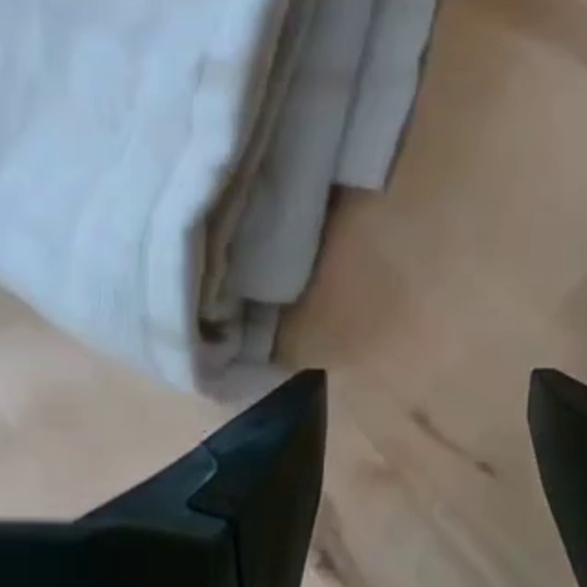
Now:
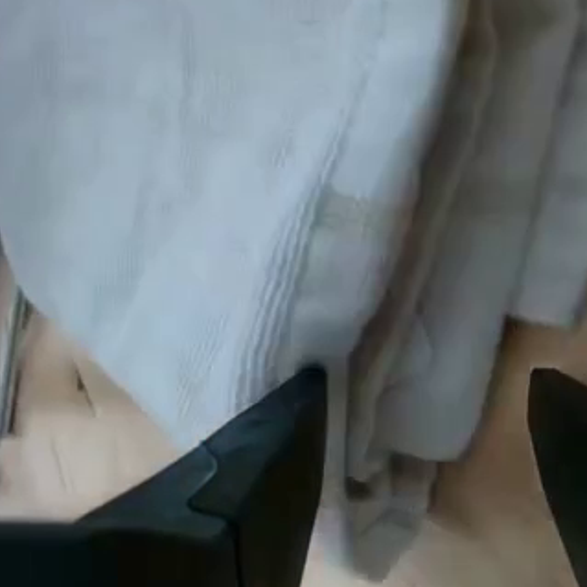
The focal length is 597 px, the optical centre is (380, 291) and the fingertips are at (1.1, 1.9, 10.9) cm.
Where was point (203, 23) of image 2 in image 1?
out of view
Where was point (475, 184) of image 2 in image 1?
[308, 68]
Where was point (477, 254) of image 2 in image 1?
[308, 125]
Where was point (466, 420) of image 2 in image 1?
[302, 270]
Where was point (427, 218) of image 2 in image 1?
[274, 90]
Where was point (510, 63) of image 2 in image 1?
out of view
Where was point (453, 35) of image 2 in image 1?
out of view
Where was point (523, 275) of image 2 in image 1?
[345, 144]
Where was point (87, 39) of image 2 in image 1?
out of view
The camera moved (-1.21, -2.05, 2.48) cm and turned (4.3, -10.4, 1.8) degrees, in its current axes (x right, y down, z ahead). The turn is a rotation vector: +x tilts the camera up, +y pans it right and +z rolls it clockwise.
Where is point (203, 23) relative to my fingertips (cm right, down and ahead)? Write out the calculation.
Match in image 1: out of view, so can't triangulate
Estimated depth ≈ 14.2 cm
Right of the camera = (x − centre x) × depth / focal length = (203 − 380) × 14.2 / 597 = -4.2 cm
Down from the camera = (y − centre y) × depth / focal length = (23 − 291) × 14.2 / 597 = -6.4 cm
From the fingertips = (right, down, depth) − fingertips = (-4.2, -6.4, 14.2) − (1.1, 1.9, 10.9) = (-5.3, -8.3, 3.3) cm
Between the fingers? no
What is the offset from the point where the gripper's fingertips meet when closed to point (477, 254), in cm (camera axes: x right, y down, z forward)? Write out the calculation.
Match in image 1: (308, 125)
Lens distortion: small
Corrected for the turn = (308, 125) rotated by (-4.3, 10.4, -1.8) degrees = (413, 174)
Shift in y = 174 − 254 = -80 px
Pixels from centre = 174 − 291 = -117 px
Depth = (focal length × move down − pixels from centre × move ahead) / shift = (597 × (-2.05) − (-117) × 2.48) / (-80) = (-1223.85 − (-290.16)) / (-80) = -933.69 / (-80) = 11.7 cm
Right of the camera = (x − centre x) × depth / focal length = (477 − 380) × 11.7 / 597 = 1.9 cm
Down from the camera = (y − centre y) × depth / focal length = (254 − 291) × 11.7 / 597 = -0.7 cm
From the fingertips = (right, down, depth) − fingertips = (1.9, -0.7, 11.7) − (1.1, 1.9, 10.9) = (0.8, -2.6, 0.8) cm
Between the fingers? no
